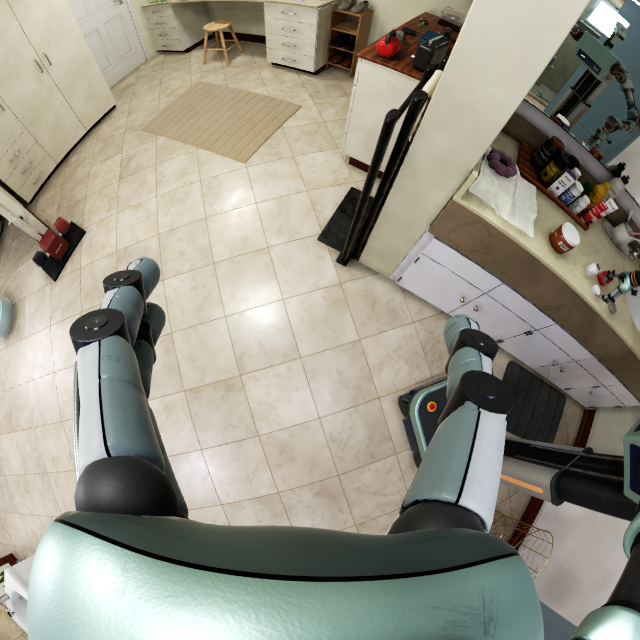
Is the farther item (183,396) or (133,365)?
(183,396)

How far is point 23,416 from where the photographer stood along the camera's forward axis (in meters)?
1.299

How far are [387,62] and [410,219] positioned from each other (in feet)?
2.773

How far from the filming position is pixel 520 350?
149.8cm

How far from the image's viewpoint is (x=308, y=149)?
1871 mm

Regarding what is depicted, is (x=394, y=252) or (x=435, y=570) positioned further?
(x=394, y=252)

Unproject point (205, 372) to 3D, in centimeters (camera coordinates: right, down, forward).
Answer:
(-61.9, 28.4, 149.8)

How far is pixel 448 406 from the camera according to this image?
86 millimetres

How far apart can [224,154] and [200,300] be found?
1104mm

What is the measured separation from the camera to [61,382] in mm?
1396

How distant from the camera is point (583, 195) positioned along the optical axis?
0.835 metres

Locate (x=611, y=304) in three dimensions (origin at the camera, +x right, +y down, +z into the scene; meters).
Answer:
(1.225, -0.065, 0.808)

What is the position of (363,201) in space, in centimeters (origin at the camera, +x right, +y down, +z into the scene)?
(16.9, -46.0, 107.6)

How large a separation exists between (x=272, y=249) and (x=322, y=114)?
1306mm

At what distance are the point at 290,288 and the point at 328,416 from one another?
0.726m

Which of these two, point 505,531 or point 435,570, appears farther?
point 505,531

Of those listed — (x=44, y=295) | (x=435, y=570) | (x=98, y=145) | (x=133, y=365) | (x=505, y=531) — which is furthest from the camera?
(x=98, y=145)

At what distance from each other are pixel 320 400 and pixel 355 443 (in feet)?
0.990

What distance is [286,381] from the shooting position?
4.982 feet

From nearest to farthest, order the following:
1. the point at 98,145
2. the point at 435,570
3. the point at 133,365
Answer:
the point at 435,570, the point at 133,365, the point at 98,145

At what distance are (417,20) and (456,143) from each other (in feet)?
5.783

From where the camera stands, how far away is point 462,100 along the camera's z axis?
54.7 centimetres

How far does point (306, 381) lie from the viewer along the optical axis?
5.005 feet
